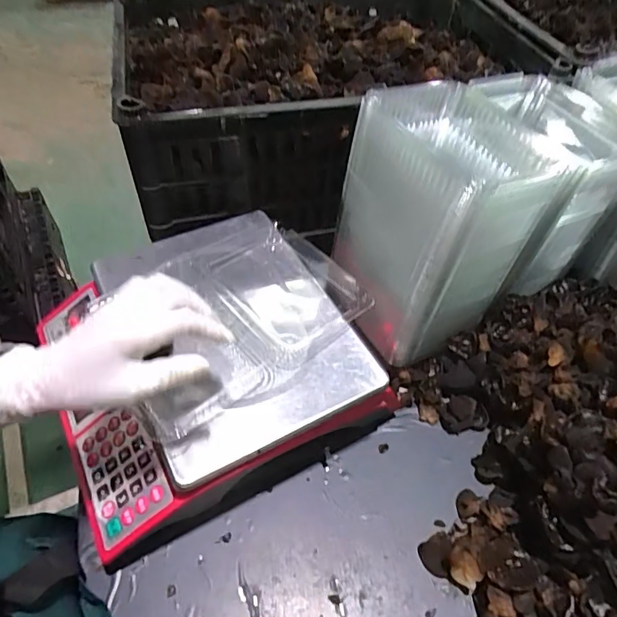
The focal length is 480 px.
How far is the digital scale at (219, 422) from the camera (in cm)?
53.8
